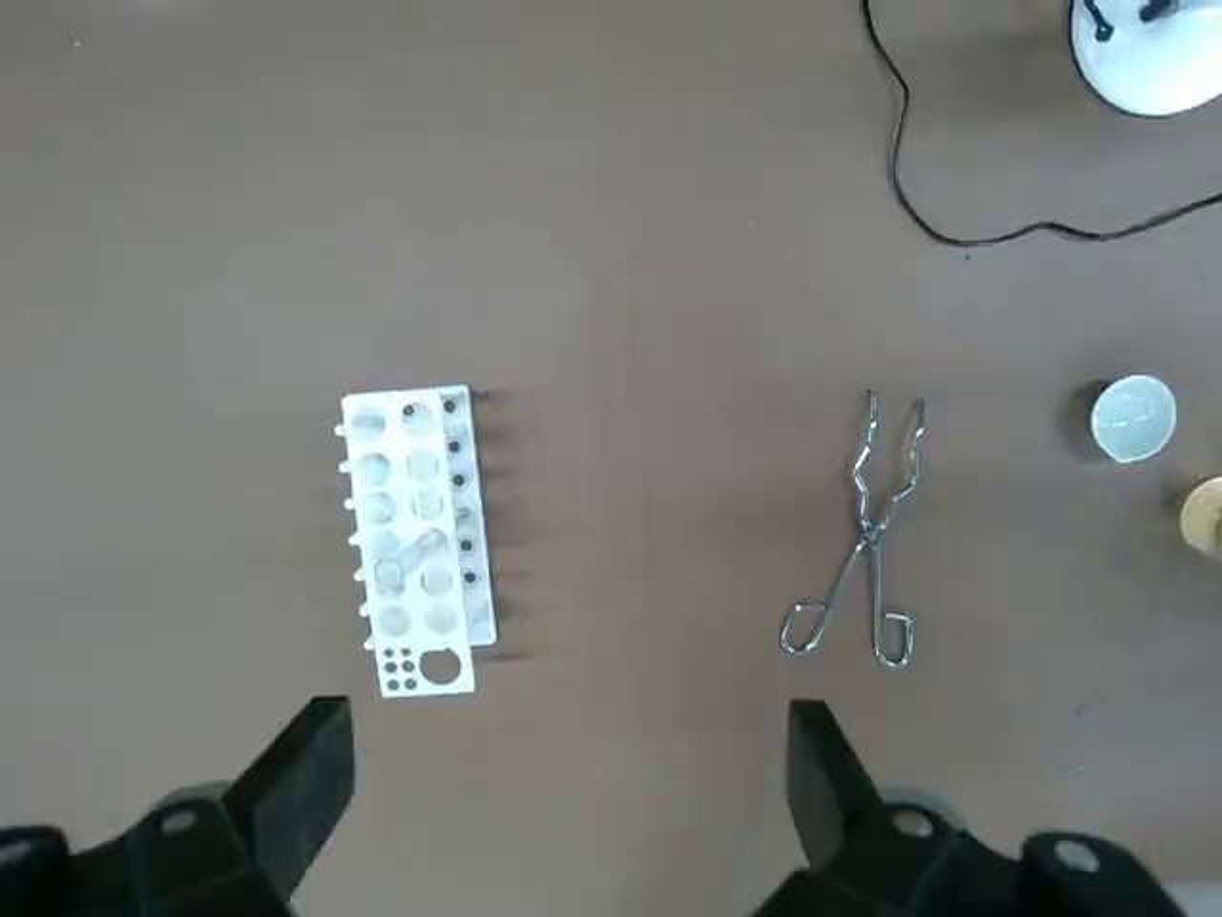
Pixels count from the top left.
> Before I go further, how long is the white tube rack, in m?
0.223m
> the small white cap how wide
I need it in m.
0.068m
> Work out how far the white tube rack is from the camera's viewpoint. I need it in m.
0.527m
> How distant is the white tube rack located at (x=411, y=543) from the brown bench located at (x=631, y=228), in m?
0.294m
